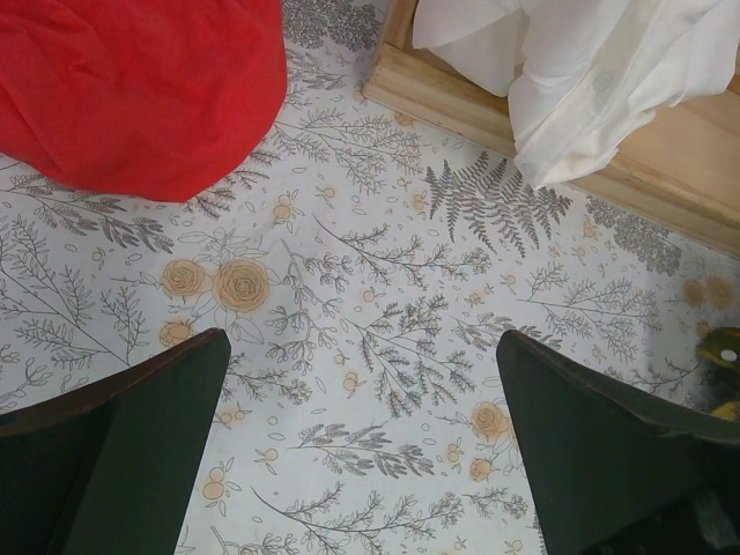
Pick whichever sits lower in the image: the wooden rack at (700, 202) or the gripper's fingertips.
the gripper's fingertips

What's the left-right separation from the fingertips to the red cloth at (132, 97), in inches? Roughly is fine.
left by 6

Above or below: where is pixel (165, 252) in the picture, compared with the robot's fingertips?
above

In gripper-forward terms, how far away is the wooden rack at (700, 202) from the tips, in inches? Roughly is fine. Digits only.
10

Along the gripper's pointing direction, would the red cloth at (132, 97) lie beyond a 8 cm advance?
yes

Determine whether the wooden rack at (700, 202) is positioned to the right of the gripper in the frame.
yes

